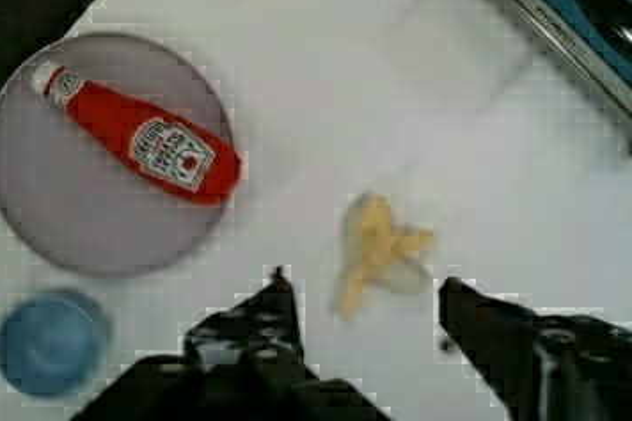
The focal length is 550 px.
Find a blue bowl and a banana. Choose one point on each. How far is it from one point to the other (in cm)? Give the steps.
Blue bowl: at (47, 341), depth ≈ 54.9 cm
Banana: at (375, 249), depth ≈ 56.8 cm
Offset in the image plane ≈ 34.4 cm
Depth offset = 56.8 - 54.9 = 1.9 cm
Straight-line distance = √(offset in the image plane² + depth offset²) = √(34.4² + 1.9²) = 34.5 cm
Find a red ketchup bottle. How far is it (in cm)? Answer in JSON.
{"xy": [146, 146], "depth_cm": 50.7}
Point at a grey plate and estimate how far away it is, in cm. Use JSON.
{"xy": [47, 215], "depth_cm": 55.0}
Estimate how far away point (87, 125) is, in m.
0.522
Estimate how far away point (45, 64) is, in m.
0.527
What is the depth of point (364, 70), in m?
0.572
